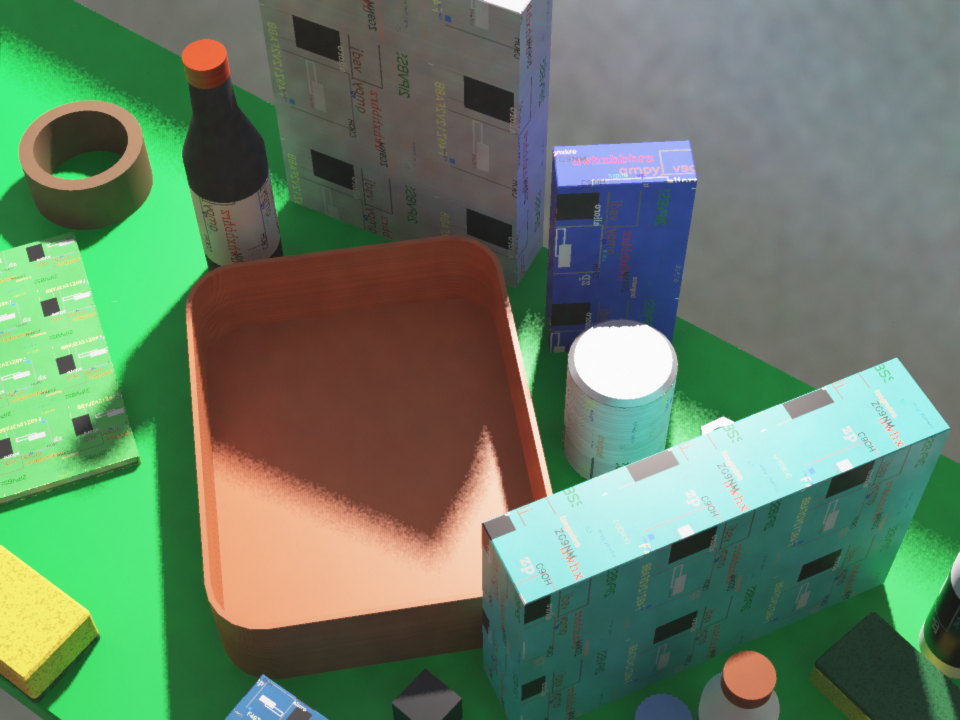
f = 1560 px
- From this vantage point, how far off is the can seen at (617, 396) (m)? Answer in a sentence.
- The can seen at (617, 396) has a depth from the camera of 1.033 m.
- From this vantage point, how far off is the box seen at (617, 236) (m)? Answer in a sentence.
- The box seen at (617, 236) has a depth from the camera of 1.082 m.
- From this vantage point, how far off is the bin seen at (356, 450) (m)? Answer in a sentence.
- The bin seen at (356, 450) has a depth from the camera of 1.136 m.
